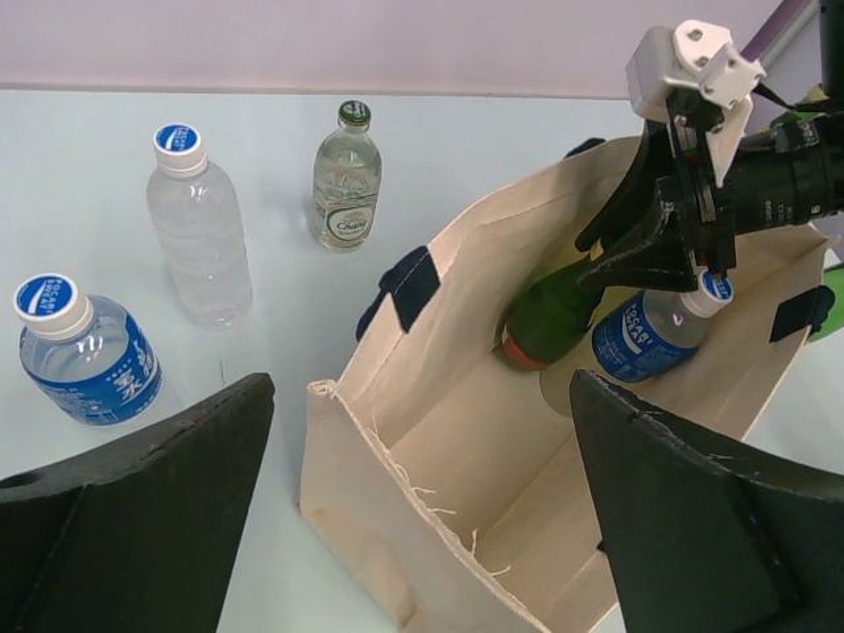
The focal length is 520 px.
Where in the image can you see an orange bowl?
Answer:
This photo doesn't show any orange bowl.
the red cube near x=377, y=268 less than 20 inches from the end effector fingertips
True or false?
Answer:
The camera can't see the red cube from here.
